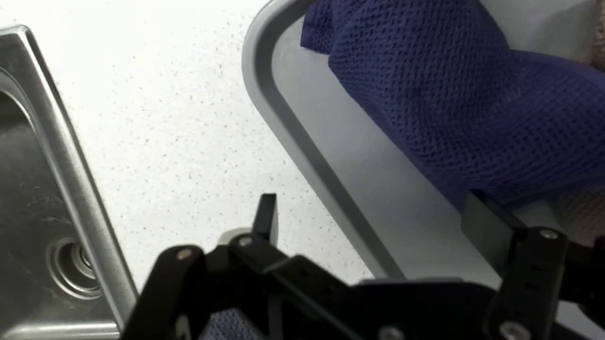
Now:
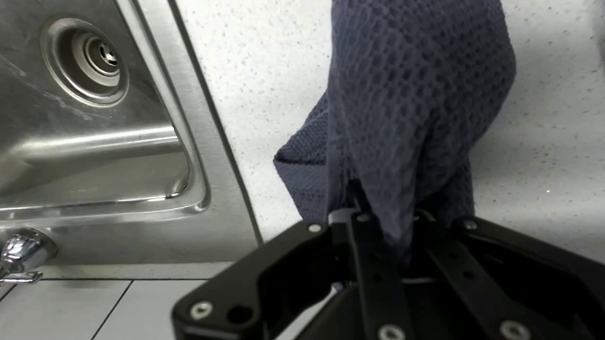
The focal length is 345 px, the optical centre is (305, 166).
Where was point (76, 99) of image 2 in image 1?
[66, 292]
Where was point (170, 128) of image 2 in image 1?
hidden
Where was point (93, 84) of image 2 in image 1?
[82, 279]
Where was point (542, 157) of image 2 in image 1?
out of view
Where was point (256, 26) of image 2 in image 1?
hidden
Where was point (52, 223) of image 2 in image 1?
out of view
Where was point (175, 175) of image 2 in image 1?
out of view
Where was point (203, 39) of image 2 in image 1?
hidden
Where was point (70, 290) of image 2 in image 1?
out of view
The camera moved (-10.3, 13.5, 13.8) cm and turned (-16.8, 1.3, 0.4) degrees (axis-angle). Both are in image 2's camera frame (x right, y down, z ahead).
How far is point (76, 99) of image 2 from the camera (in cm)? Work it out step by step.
Same point in image 1: (66, 292)
Lens distortion: small
Corrected for the turn = (66, 292) rotated by (16.8, -1.3, -0.4) degrees = (70, 188)
Shift in y = 188 - 99 = 89 px
Pixels from centre = 188 - 166 = 22 px
Depth = (focal length × move down - pixels from centre × move ahead) / shift = (345 × 13.5 - 22 × 13.8) / 89 = (4657.5 - 303.6) / 89 = 4353.9 / 89 = 48.9 cm
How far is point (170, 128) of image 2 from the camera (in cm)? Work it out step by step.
Same point in image 1: hidden, so can't triangulate
Depth ≈ 45.6 cm
